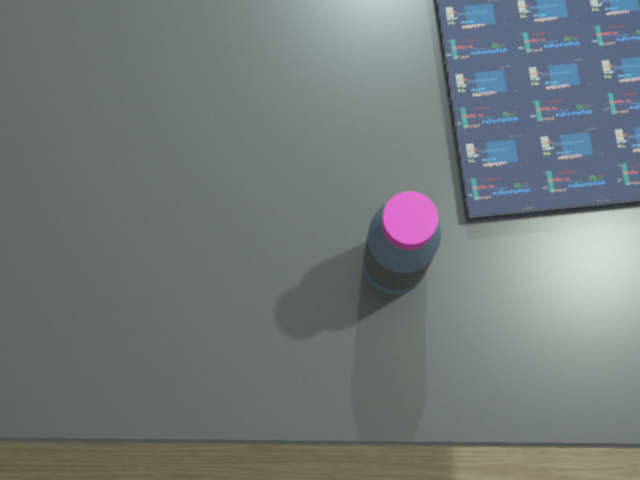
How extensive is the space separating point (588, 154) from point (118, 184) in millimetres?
314

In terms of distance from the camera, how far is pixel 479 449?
1.260m

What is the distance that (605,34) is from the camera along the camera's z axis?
0.665m

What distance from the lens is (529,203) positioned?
24.98 inches

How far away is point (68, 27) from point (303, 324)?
0.268 meters

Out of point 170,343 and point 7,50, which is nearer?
point 170,343

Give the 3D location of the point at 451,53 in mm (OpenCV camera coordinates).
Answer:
(90, -127, 661)

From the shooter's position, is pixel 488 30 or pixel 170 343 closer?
pixel 170 343

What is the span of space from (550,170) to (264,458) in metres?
0.734

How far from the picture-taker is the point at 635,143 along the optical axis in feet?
2.116

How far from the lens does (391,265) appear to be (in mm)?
558

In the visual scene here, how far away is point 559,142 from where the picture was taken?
64.5 cm

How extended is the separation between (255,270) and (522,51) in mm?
235

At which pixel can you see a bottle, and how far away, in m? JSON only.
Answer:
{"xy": [401, 243], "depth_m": 0.528}

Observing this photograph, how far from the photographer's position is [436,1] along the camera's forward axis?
2.243 feet

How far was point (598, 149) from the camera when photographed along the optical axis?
2.112 feet

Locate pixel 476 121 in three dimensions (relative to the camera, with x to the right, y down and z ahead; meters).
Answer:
(0.105, -0.079, 0.648)
